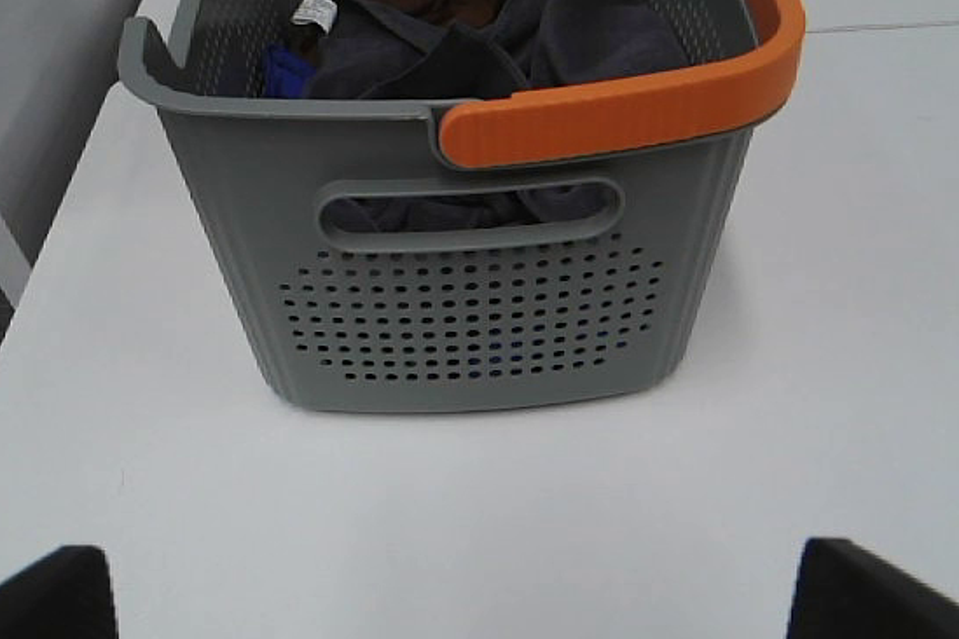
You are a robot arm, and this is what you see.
Do we move right or left to line up with the grey perforated basket located at (474, 330)? right
How far away does the grey perforated basket located at (474, 330) sit from the point where this was shot in millimetres? 397 mm
